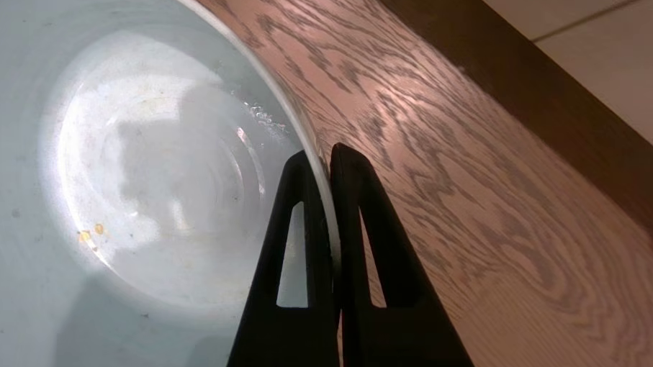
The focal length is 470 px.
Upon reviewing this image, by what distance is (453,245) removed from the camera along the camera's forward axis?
66.8cm

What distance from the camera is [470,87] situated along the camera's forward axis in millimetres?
644

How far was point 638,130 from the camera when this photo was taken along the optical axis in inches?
20.86

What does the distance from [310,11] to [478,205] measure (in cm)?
35.3

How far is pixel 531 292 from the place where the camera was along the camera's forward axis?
0.674 m

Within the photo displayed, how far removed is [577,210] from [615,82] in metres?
0.237

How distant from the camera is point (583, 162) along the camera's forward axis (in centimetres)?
65.3

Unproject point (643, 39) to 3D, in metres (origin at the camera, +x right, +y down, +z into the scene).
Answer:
(0.250, -0.115, 0.389)

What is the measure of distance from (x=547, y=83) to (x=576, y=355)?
0.383 meters

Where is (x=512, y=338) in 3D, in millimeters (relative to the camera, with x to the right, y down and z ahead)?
(261, 220, 681)

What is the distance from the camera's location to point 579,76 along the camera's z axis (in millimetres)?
520

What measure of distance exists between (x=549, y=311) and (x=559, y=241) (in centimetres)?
10.0

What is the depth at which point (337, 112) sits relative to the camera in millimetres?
649

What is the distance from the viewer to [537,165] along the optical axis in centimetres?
65.5

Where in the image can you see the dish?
(43, 206)
